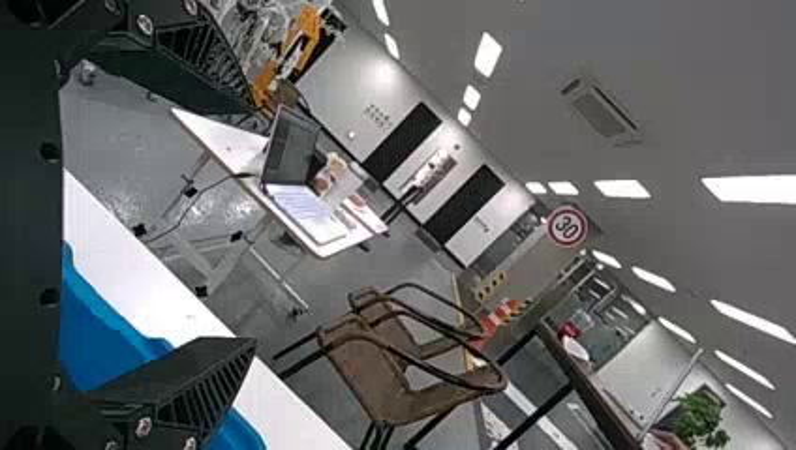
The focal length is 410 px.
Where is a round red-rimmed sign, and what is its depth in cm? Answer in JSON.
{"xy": [567, 222], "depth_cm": 472.2}
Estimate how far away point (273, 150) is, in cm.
116.5
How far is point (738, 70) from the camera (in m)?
2.375
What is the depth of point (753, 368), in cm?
666.0
